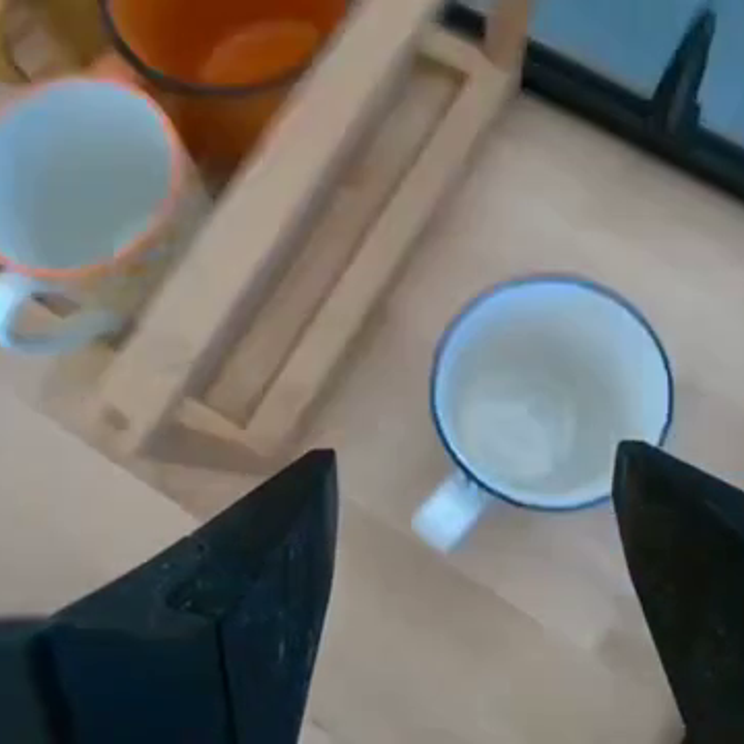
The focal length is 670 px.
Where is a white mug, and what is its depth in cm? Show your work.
Position in the image: (83, 187)
Edges: (4, 345), (129, 87)
Size in the image = sqrt((129 - 4)**2 + (345 - 87)**2) = 287 px
Actual size ~ 11.3 cm
Depth = focal length * actual size / size in the image = 670 * 11.3 / 287 = 26.4 cm
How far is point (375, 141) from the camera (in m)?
0.371
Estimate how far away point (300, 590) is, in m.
0.082
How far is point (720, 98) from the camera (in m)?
0.357
